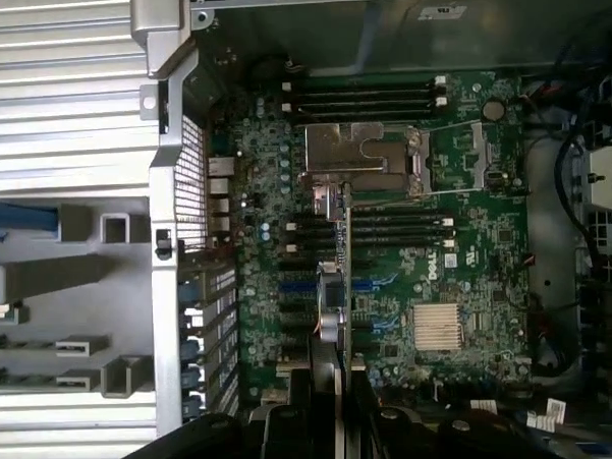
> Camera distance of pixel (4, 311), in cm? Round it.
41 cm
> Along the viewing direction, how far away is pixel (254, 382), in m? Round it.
0.40 m
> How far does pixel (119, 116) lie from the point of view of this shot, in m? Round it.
0.43 m
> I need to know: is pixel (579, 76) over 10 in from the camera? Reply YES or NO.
YES
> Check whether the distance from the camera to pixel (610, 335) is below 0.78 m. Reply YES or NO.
YES
